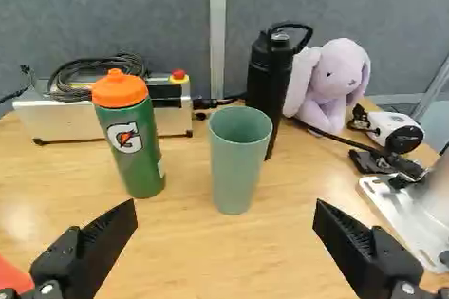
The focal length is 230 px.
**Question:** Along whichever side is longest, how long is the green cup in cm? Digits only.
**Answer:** 17.3

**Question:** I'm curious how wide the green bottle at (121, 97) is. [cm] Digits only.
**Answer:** 6.7

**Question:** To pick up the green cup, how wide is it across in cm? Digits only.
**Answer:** 7.1

